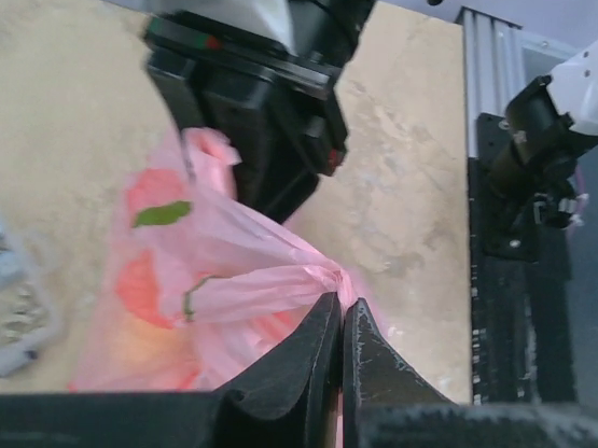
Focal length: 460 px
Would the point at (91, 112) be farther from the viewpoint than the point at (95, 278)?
Yes.
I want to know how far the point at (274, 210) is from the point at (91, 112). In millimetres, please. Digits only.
337
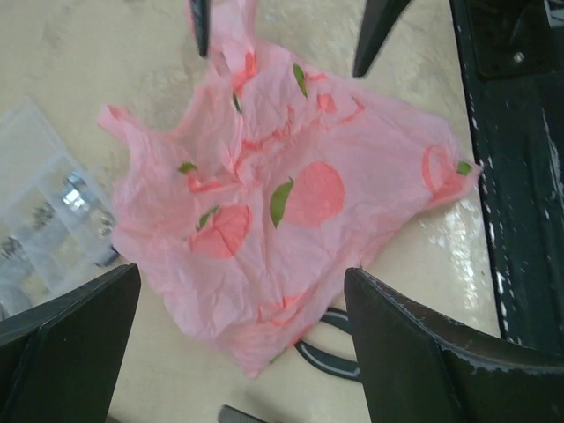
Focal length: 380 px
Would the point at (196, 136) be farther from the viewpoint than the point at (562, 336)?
Yes.
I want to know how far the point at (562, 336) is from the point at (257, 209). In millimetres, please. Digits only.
277
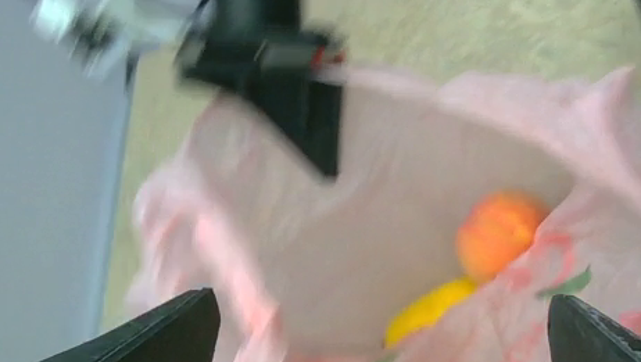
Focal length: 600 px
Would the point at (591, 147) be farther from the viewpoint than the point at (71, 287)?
No.
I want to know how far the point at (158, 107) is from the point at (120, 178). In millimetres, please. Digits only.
116
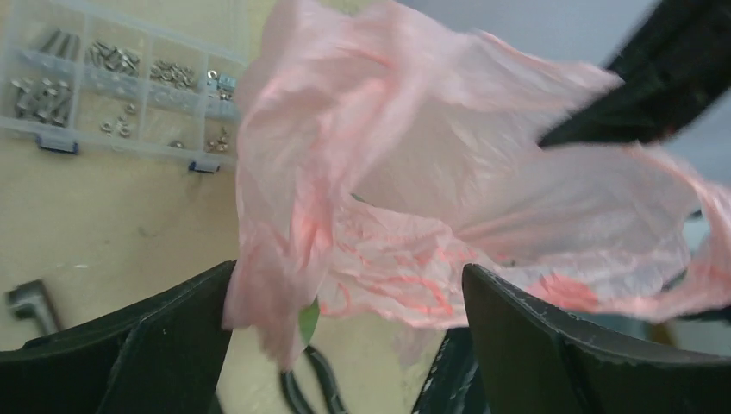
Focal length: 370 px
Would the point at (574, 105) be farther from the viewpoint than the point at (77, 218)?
No.
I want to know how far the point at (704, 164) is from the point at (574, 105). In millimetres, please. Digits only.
632
